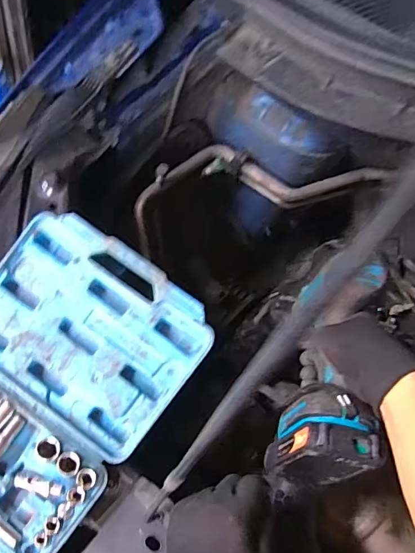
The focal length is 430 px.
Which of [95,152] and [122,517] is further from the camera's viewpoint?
[95,152]

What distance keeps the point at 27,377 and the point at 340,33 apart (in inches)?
22.33

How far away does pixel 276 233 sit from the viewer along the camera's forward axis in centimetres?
90.9

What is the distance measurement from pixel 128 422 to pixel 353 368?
0.227m

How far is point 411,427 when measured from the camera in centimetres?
37.0

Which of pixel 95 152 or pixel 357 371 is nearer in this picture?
pixel 357 371

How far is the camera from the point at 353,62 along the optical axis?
26.75 inches

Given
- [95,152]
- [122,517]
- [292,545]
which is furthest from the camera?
[95,152]

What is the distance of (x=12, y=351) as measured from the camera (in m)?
0.442

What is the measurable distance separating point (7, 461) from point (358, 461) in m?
0.345

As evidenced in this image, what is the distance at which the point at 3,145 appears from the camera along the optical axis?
23.09 inches

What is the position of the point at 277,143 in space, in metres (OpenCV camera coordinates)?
(0.088, -0.179, 0.784)

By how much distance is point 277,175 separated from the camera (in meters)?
0.801

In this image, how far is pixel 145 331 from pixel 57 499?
0.201 meters

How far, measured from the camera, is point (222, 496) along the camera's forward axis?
1.267 ft

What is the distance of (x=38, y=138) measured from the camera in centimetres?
59.5

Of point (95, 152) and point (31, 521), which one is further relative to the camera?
point (95, 152)

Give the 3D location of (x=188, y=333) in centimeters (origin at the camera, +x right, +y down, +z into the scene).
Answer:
(-2.5, 6.9, 47.2)

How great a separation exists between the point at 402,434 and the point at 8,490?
1.213ft

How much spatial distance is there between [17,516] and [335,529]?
1.338 feet

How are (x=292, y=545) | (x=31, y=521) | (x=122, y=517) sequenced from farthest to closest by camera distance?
(x=292, y=545), (x=122, y=517), (x=31, y=521)

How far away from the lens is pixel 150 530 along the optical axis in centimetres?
40.4

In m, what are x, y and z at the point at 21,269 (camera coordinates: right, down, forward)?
(-0.214, -0.004, 0.479)
